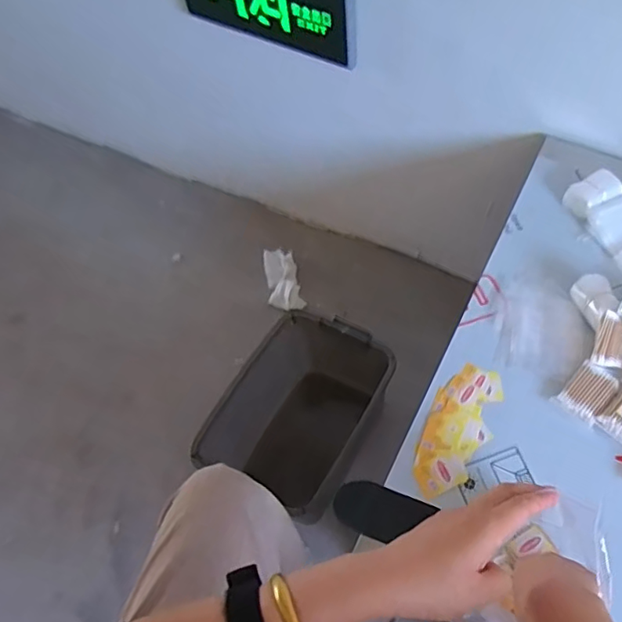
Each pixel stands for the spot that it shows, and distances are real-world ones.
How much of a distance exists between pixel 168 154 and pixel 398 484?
1547 millimetres

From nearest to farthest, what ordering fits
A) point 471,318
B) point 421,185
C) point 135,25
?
point 471,318 < point 421,185 < point 135,25

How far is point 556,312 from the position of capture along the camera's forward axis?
0.752 metres

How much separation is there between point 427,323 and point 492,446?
2.207 ft

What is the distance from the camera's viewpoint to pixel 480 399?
2.306 ft

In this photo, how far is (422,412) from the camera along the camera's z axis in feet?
2.334

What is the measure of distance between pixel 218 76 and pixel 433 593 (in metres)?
1.803

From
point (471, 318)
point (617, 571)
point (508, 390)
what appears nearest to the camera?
point (617, 571)

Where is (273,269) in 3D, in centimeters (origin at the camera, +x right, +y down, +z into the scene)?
(-7.0, -8.6, 138.2)

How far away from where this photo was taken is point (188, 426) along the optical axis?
1241 mm

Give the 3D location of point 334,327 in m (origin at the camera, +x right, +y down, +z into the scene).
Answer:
(0.055, 0.037, 1.101)

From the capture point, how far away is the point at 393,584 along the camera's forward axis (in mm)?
352

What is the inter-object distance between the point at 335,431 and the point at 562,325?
684mm

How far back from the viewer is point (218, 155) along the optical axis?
6.520ft

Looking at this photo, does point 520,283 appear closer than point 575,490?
No

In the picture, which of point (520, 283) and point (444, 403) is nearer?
point (444, 403)

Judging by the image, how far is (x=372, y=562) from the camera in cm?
36.4

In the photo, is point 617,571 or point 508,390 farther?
point 508,390

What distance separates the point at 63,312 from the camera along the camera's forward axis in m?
1.577

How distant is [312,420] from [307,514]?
357mm

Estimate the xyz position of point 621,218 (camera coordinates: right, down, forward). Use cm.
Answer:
(46.5, -13.9, 80.2)

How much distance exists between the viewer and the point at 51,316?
1.572 m

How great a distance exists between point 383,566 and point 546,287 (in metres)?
0.553
